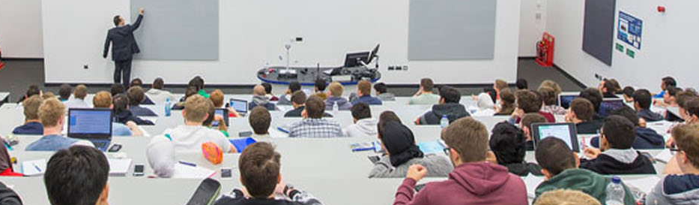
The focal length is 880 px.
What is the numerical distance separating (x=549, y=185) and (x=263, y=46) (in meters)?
9.05

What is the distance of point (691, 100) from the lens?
6789 mm

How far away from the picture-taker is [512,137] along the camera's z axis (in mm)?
4668

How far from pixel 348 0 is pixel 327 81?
1.87 metres

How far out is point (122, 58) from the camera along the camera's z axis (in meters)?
12.0

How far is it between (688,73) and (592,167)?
21.0ft

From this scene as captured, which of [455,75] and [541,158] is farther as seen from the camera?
[455,75]

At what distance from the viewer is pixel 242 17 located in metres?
12.4

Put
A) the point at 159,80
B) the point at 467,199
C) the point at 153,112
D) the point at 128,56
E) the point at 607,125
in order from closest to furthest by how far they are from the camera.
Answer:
the point at 467,199 < the point at 607,125 < the point at 153,112 < the point at 159,80 < the point at 128,56

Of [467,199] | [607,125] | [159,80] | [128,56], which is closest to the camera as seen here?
[467,199]

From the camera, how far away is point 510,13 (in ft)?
41.6

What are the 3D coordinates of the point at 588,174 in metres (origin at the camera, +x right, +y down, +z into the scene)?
(0.97, 0.29, 3.72)

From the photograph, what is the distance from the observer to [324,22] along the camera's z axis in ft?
40.8

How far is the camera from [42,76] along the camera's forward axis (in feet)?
43.3

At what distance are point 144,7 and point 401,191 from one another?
9040 mm

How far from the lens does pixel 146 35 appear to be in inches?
487

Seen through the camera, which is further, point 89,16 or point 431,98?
point 89,16

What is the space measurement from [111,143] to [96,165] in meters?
2.88

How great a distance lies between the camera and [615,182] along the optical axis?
390 cm

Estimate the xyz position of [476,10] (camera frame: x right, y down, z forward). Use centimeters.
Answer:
(178, -130, 1263)

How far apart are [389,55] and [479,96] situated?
13.6ft

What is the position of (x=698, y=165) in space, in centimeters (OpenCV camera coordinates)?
(153, 28, 405)
